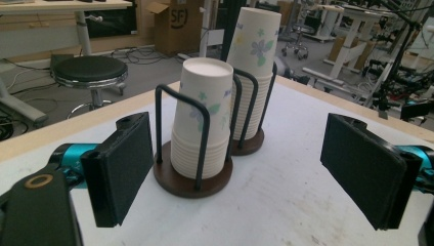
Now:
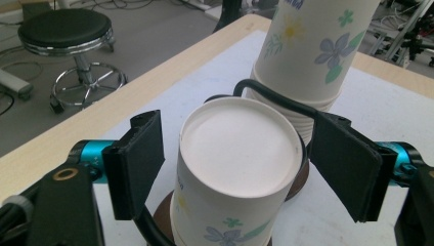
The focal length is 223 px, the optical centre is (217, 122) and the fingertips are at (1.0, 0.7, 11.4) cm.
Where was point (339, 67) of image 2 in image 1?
[263, 57]
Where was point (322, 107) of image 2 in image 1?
[260, 81]
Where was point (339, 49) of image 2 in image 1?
[261, 47]
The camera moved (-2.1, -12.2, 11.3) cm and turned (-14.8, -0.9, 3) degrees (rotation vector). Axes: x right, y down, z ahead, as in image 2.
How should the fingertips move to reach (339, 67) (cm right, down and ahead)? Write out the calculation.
Match in image 1: (263, 57)
Lens distortion: small
Without the rotation = (263, 57) rotated by (14.8, 0.9, -3) degrees = (267, -15)
Shift in y = -15 - 67 = -82 px
Pixels from centre = -15 - 122 = -137 px
Depth = (focal length * move down - pixels from centre * move ahead) / shift = (223 * (-12.2) - (-137) * 11.3) / (-82) = (-2720.6 - (-1548.1)) / (-82) = -1172.5 / (-82) = 14.3 cm
Right of the camera = (x - centre x) * depth / focal length = (339 - 217) * 14.3 / 223 = 7.8 cm
Down from the camera = (y - centre y) * depth / focal length = (67 - 122) * 14.3 / 223 = -3.5 cm
Offset = (right, down, depth) - fingertips = (7.8, -3.5, 14.3) - (1.0, 0.7, 11.4) = (6.8, -4.2, 2.9) cm
Between the fingers? no
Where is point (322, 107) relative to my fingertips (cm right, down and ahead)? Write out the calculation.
Match in image 1: (260, 81)
Lens distortion: small
Without the rotation = (260, 81) rotated by (14.8, 0.9, -3) degrees = (264, 14)
Shift in y = 14 - 107 = -93 px
Pixels from centre = 14 - 122 = -108 px
Depth = (focal length * move down - pixels from centre * move ahead) / shift = (223 * (-12.2) - (-108) * 11.3) / (-93) = (-2720.6 - (-1220.4)) / (-93) = -1500.2 / (-93) = 16.1 cm
Right of the camera = (x - centre x) * depth / focal length = (322 - 217) * 16.1 / 223 = 7.6 cm
Down from the camera = (y - centre y) * depth / focal length = (107 - 122) * 16.1 / 223 = -1.1 cm
Offset = (right, down, depth) - fingertips = (7.6, -1.1, 16.1) - (1.0, 0.7, 11.4) = (6.6, -1.8, 4.7) cm
Between the fingers? no
